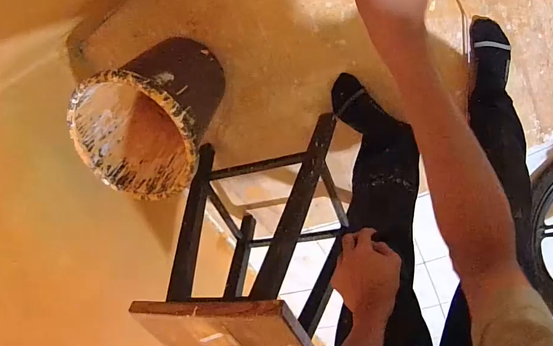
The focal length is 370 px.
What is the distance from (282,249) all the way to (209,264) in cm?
63.5

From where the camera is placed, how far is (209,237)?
48.30 inches

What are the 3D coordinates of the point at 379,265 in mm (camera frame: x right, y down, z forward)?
(137, 125, 477)

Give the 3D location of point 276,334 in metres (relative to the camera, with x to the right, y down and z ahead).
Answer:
(0.003, 0.255, 0.549)

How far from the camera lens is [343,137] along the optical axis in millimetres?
930

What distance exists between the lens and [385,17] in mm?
205

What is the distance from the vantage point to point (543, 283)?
0.794 m

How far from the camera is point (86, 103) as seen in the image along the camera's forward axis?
0.697 m

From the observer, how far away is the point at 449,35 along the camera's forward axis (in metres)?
0.737

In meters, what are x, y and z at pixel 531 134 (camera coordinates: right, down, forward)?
(0.678, -0.081, 0.812)

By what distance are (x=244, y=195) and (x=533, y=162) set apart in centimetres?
86.3

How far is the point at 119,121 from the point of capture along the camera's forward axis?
818 mm

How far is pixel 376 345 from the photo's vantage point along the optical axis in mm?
377

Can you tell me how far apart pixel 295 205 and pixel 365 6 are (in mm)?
544

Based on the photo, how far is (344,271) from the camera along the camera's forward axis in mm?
514
